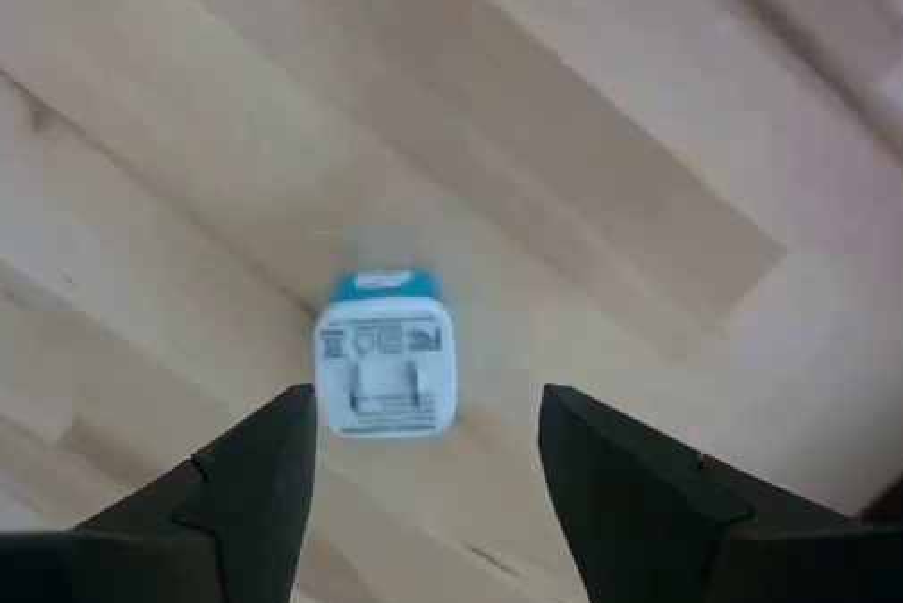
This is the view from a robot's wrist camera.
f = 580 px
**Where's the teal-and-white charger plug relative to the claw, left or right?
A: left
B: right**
A

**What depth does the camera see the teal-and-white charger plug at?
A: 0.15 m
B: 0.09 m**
A

